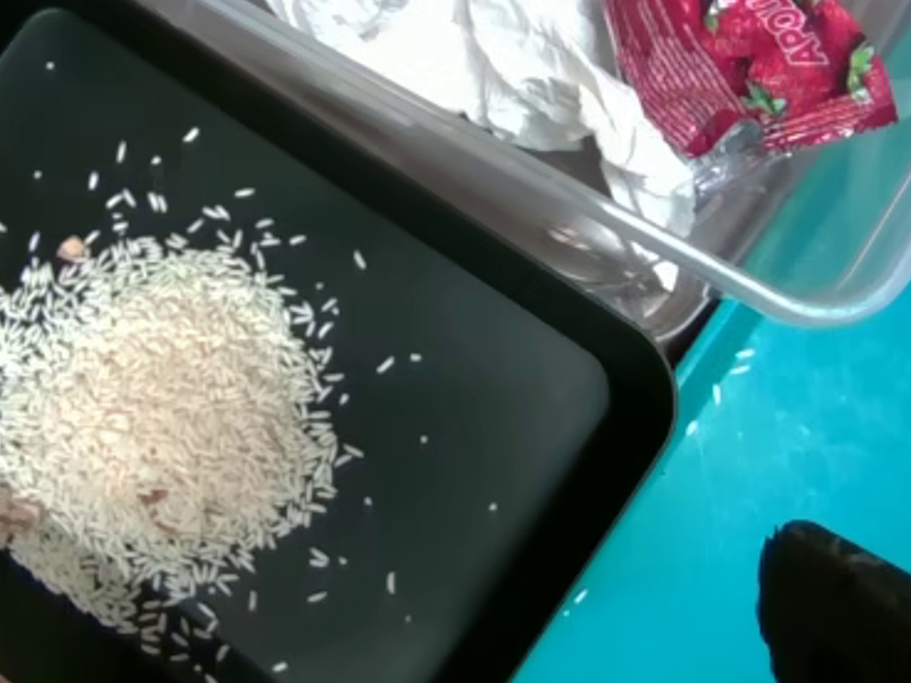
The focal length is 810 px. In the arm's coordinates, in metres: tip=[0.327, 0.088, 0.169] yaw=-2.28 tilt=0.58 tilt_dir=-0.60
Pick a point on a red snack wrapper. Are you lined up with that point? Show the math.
Red snack wrapper: pixel (743, 45)
Spot straight below the gripper: (413, 436)
Gap right in the image ≈ 0.087 m
Gap up in the image ≈ 0.105 m
Image right, in the arm's axes = (cos(yaw), sin(yaw)) = (cos(-2.28), sin(-2.28)) = (-0.651, -0.759)
Image up, in the arm's axes = (-sin(yaw), cos(yaw)) = (0.759, -0.651)
Move = gap right * image right + gap up * image up = 0.087 * (-0.651, -0.759) + 0.105 * (0.759, -0.651) = (0.023, -0.134) m
Target = tip + move = (0.327, 0.088) + (0.023, -0.134) = (0.350, -0.046) m
Distance to move = sqrt(0.023^2 + (-0.134)^2) = 0.136 m
Lined up (within 0.02 m)? 0.136 >= 0.02, so no
